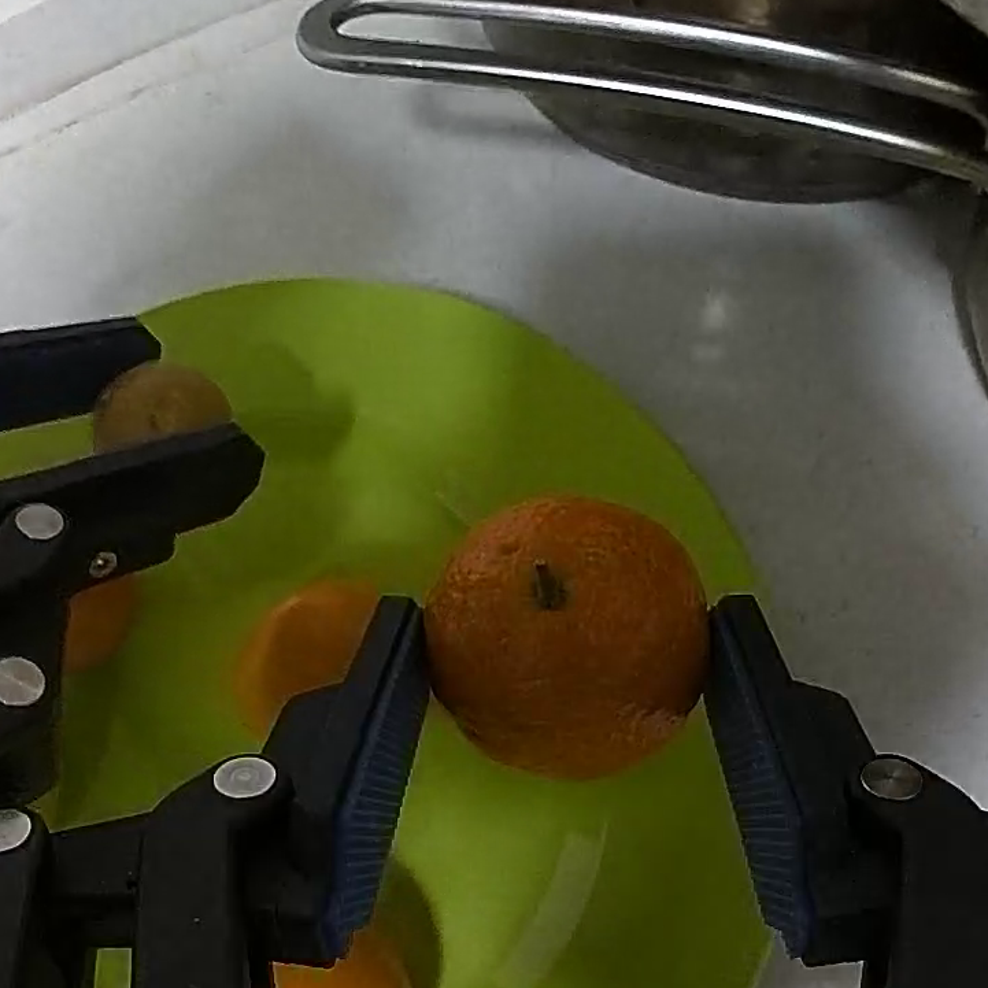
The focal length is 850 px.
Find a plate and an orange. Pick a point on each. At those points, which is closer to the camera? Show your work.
Plate: pixel (580, 935), depth ≈ 13.0 cm
Orange: pixel (565, 620), depth ≈ 9.8 cm
Compare the depths: 9.8 < 13.0
Closer to the camera: orange
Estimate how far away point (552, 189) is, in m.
0.25
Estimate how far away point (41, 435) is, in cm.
18.6
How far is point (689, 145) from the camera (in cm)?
22.4
